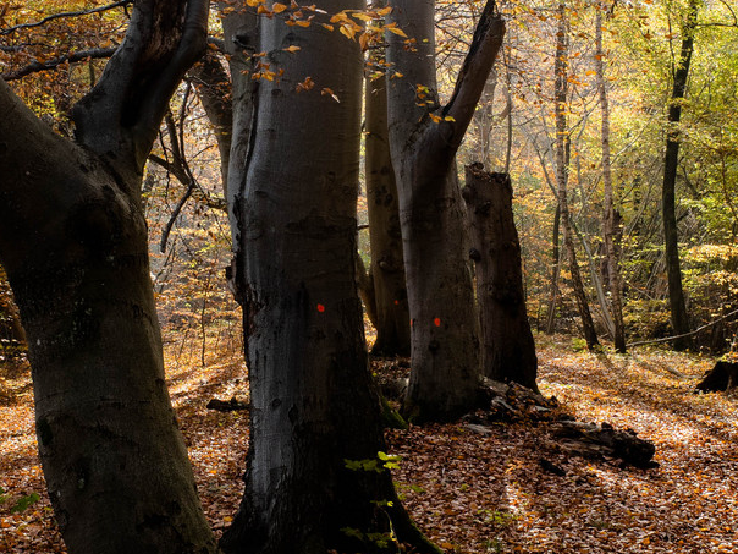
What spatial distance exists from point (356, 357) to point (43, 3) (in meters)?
8.76

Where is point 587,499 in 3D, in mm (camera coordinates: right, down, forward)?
(1706, 1711, 6996)

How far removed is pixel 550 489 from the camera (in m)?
7.09

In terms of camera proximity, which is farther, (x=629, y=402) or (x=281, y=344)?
(x=629, y=402)

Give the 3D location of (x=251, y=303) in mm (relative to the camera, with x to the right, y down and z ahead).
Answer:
(-623, 134, 4860)

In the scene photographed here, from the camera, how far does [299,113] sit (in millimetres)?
4611

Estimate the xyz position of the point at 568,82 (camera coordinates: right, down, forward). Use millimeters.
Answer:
(2155, -2095, 9411)

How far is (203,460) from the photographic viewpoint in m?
7.86

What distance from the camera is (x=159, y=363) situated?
11.1ft

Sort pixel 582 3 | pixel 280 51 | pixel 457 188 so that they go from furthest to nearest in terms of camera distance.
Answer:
pixel 457 188
pixel 582 3
pixel 280 51

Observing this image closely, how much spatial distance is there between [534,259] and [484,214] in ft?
54.8

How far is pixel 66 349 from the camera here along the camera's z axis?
10.1ft

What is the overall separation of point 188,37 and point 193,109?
353 inches

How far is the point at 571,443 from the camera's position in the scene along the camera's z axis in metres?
8.28

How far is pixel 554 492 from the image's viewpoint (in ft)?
23.1

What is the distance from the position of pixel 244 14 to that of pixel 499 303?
5554 millimetres

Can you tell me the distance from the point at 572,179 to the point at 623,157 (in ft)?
5.84

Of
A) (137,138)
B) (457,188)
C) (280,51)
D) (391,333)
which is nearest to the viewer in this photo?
(137,138)

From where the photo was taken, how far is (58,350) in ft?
10.1

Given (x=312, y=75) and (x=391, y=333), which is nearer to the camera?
(x=312, y=75)

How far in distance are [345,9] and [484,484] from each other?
3.96 m

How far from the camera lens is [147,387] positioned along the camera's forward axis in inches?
125

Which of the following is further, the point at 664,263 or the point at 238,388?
the point at 664,263
